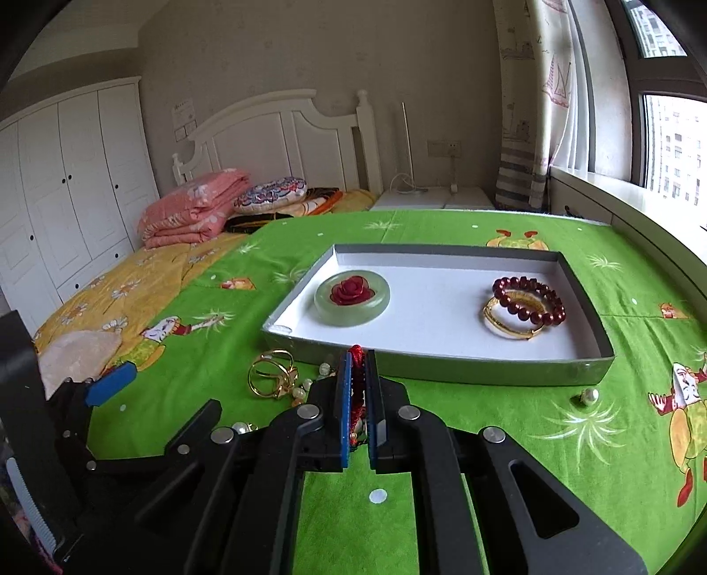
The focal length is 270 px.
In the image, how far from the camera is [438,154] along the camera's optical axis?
1225 millimetres

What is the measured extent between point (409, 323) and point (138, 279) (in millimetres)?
1309

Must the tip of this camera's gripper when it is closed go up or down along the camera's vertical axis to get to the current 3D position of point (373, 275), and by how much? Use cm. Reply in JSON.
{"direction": "up", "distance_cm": 5.4}

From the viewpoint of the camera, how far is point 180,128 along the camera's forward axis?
1492 mm

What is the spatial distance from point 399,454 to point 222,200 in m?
1.560

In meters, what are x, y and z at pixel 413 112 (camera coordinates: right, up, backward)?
(0.293, 0.905, -1.133)

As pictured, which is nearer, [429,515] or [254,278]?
[429,515]

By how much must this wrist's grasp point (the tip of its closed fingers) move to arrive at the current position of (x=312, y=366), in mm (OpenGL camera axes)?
(-38, -27, -97)

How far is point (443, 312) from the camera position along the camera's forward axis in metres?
0.255

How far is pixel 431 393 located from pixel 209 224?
4.577 feet

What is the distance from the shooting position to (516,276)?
0.282m

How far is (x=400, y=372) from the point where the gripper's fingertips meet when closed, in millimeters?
79

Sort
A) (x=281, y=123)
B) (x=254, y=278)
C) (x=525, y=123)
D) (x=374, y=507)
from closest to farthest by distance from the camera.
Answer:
(x=374, y=507), (x=254, y=278), (x=525, y=123), (x=281, y=123)

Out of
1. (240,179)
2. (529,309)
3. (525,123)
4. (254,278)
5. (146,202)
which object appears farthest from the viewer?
(146,202)

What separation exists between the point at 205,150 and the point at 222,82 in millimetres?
501

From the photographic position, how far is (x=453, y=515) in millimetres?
38

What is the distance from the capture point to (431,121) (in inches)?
44.75

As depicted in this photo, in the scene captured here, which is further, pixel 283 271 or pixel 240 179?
pixel 240 179

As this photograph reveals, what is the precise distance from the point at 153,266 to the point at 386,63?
5.077 ft

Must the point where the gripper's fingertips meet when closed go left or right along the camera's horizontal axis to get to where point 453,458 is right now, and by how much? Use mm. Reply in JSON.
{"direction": "right", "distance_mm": 22}

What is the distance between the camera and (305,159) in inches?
55.38

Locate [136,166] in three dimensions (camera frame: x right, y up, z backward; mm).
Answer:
(-1878, 1084, -1584)

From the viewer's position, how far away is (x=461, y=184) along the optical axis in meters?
1.277

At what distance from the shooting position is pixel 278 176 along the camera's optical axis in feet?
4.931

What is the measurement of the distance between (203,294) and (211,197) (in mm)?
1136

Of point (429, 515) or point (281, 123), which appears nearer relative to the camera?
point (429, 515)

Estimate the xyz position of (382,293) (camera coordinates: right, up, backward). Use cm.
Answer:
(2.6, -0.1, -26.6)
